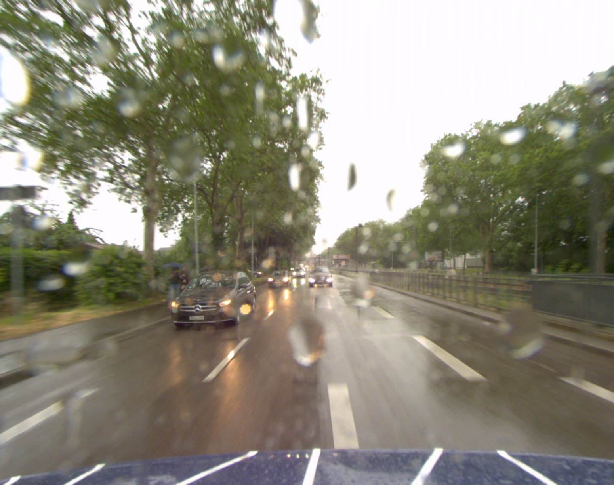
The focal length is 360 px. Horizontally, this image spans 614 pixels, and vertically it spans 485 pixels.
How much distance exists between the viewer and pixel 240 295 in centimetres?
1075

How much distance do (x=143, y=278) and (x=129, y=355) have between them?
24.2 feet

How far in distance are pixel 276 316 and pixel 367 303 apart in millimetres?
4364

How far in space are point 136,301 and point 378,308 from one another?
10200mm

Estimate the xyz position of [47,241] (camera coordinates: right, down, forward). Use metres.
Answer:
(-23.73, 0.03, 33.91)

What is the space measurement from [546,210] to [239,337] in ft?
156

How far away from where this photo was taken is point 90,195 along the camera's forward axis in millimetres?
16573

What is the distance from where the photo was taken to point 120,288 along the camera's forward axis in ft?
43.5

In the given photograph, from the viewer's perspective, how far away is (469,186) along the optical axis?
4578 cm

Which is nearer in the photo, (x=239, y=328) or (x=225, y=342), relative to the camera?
(x=225, y=342)

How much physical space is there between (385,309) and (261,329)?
524 centimetres

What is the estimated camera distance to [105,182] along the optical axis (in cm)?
1436

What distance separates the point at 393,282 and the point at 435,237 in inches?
1858

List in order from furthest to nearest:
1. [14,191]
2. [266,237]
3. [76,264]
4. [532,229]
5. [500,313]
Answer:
[266,237], [532,229], [76,264], [500,313], [14,191]

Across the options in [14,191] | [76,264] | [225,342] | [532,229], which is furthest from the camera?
[532,229]

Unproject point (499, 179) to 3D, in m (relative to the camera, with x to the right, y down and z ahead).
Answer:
(21.87, -7.00, 40.87)

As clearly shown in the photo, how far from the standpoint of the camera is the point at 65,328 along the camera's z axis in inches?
387

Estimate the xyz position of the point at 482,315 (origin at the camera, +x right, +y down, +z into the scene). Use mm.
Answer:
(4945, 2060, 9858)

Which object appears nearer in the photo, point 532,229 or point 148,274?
point 148,274

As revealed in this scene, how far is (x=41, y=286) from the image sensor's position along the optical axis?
16423mm

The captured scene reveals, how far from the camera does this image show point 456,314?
10.9 m

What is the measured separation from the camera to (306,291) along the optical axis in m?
23.5

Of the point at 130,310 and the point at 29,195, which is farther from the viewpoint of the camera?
the point at 130,310
